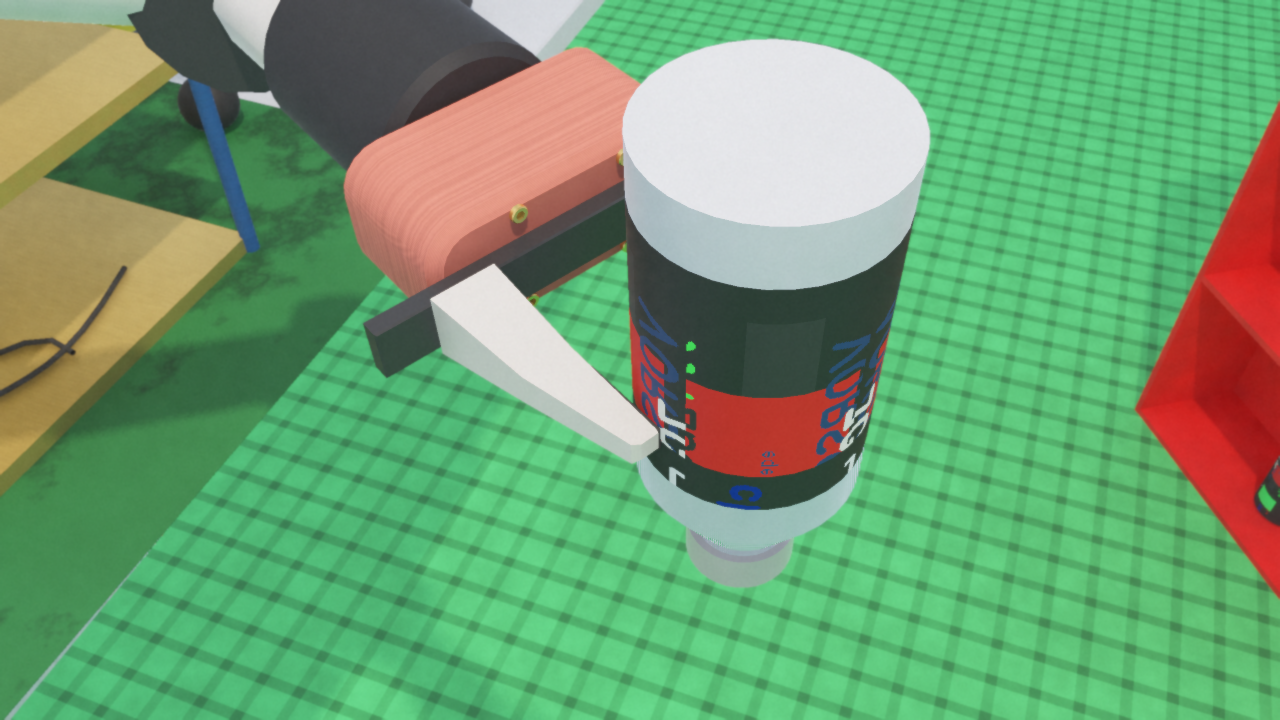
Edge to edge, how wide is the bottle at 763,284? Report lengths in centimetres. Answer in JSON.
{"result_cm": 5.3}
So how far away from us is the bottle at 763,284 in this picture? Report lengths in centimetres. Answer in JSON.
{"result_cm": 19.7}
